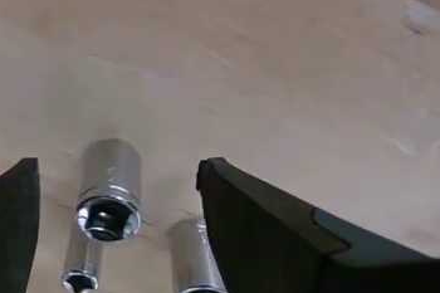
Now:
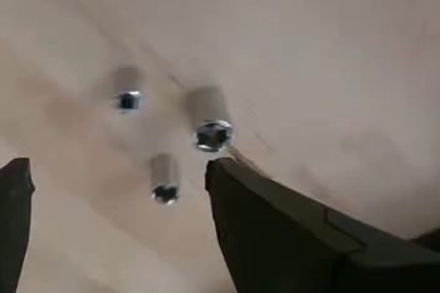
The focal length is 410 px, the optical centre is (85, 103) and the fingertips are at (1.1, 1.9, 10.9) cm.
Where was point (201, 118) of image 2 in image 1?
[186, 268]
